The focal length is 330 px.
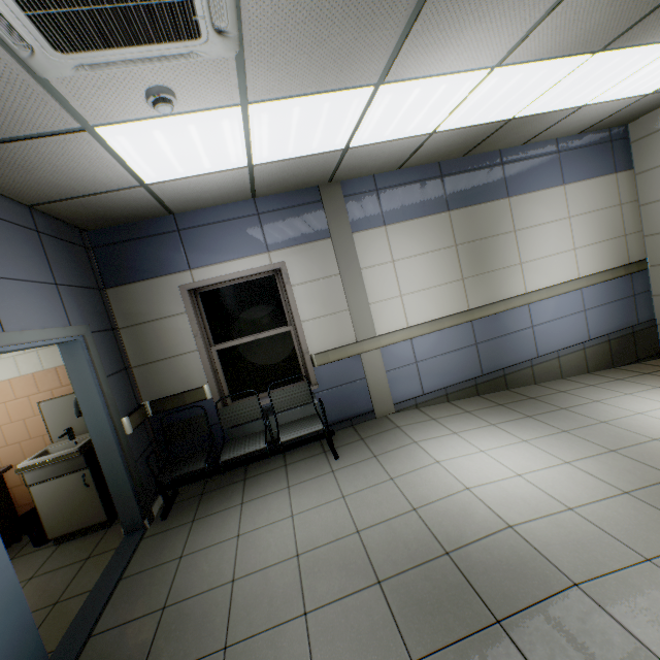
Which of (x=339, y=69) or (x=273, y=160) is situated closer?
(x=339, y=69)

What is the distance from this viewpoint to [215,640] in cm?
204

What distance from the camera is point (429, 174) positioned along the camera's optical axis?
4.67 meters

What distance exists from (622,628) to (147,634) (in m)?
2.76

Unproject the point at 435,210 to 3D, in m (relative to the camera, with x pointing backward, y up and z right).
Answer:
(-4.73, 1.71, 1.51)

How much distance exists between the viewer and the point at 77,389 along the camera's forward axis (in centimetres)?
321

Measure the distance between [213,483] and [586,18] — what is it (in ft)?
17.8

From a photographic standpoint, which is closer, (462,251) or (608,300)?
(462,251)

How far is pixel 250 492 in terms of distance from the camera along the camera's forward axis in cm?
363

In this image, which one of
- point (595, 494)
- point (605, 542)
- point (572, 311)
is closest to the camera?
point (605, 542)

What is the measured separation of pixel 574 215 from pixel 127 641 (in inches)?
281

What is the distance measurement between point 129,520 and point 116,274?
8.97 feet

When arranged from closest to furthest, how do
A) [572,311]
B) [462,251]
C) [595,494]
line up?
[595,494], [462,251], [572,311]

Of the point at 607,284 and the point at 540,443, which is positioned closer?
the point at 540,443

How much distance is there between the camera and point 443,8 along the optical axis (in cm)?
187

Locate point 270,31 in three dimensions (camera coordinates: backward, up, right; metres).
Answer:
(-1.72, 1.56, -0.31)

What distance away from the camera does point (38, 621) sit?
2566mm

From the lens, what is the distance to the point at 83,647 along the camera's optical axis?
2.22m

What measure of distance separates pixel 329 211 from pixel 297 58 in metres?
2.45

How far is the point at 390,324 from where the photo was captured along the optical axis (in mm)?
4703

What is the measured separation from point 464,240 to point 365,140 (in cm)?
228

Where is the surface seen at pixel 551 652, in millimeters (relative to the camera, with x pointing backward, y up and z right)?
(-1567, -1531, 1051)

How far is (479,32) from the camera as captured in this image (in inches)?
84.5
